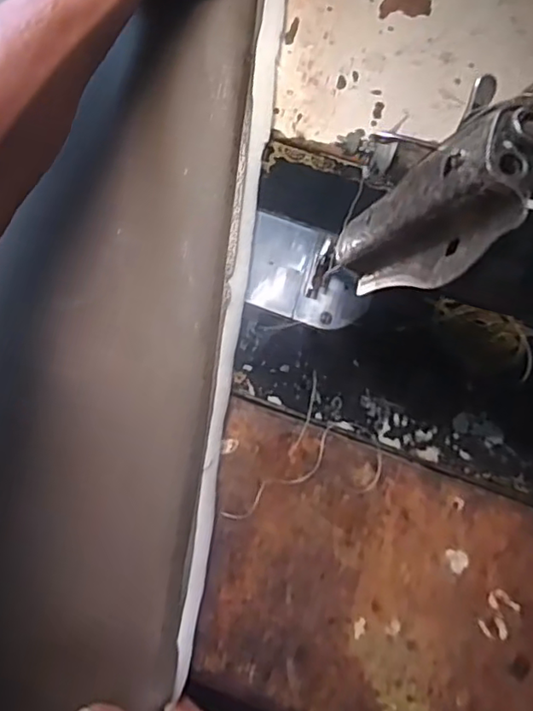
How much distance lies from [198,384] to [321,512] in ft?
0.336

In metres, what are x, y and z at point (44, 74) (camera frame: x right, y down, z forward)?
(-0.114, -0.146, 0.250)

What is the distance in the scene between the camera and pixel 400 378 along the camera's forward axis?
0.397 meters

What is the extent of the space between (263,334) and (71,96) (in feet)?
0.625

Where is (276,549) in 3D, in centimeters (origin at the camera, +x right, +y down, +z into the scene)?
(-0.4, 10.4, 37.1)

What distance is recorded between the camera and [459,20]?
16.89 inches

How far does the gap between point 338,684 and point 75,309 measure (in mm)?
249

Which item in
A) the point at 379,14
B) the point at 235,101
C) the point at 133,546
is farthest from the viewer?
the point at 379,14

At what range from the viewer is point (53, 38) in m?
0.253

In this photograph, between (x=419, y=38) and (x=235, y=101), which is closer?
(x=235, y=101)

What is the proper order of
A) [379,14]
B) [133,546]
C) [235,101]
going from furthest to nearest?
[379,14]
[235,101]
[133,546]

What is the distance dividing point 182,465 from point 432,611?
6.26 inches

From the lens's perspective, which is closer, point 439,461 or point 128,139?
point 128,139

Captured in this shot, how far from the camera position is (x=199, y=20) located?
36.8 centimetres

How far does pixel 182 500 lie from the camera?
0.347 metres

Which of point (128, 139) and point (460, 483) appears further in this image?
point (460, 483)

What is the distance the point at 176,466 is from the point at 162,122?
223 mm

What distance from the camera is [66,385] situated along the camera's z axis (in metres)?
0.332

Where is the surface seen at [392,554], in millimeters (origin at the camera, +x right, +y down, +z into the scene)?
(61, 105, 389)

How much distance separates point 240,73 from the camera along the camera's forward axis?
37.4 cm

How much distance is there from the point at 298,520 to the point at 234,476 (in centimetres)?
4.4

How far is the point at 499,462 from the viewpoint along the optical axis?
1.339 ft

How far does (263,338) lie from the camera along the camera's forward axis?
1.235 feet
